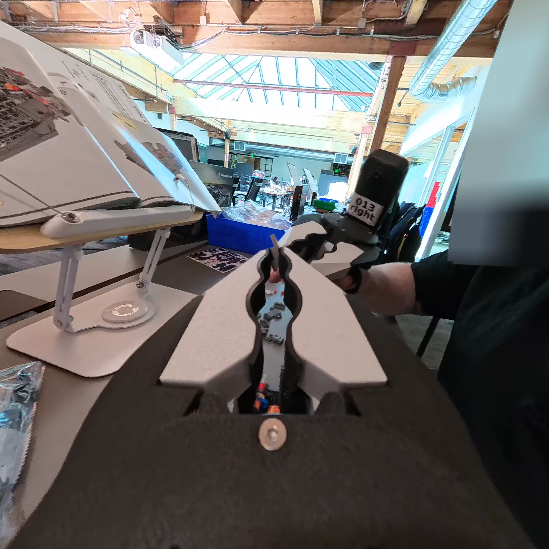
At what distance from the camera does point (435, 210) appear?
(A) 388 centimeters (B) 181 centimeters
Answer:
A
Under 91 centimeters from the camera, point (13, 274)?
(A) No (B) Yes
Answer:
B
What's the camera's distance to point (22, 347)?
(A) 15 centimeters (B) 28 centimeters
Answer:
B
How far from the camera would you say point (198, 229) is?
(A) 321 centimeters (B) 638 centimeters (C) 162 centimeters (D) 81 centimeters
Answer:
D
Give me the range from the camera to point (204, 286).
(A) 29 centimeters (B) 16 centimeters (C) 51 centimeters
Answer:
C
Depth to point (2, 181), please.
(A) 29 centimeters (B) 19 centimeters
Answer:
B
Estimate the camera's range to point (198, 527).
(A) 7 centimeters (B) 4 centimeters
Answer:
B
